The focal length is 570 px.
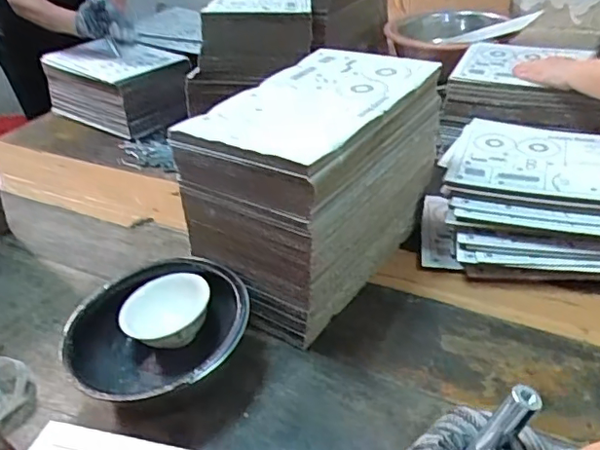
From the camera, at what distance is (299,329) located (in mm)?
797

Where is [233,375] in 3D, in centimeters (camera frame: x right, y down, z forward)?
(-9.3, 21.0, 78.7)

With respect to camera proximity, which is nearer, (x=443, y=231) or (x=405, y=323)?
(x=405, y=323)

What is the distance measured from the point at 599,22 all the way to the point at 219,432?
1904mm

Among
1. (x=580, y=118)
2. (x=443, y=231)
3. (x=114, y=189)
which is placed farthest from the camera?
(x=114, y=189)

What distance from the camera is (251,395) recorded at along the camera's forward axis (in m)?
0.763

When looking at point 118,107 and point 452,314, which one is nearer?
point 452,314

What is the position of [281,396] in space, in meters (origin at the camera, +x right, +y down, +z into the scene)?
(-0.025, 0.226, 0.743)

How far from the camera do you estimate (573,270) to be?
0.861 m

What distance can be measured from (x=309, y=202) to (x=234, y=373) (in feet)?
0.931

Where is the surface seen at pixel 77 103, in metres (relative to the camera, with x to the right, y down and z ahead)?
(-0.633, -0.345, 1.607)

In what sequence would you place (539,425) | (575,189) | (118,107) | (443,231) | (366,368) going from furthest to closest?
(118,107) > (443,231) > (575,189) > (366,368) > (539,425)

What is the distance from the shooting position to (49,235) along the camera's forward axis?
3.684ft

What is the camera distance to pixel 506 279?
894 mm

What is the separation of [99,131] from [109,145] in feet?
0.299

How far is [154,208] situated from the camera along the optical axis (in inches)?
46.13

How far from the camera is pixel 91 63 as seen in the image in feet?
5.129

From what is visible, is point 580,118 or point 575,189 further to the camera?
point 580,118

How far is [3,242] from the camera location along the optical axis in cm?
111.4

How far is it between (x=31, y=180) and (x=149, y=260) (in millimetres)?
499

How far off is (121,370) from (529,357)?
56.2 cm

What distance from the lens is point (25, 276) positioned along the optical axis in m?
1.018

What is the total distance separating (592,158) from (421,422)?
0.567 meters
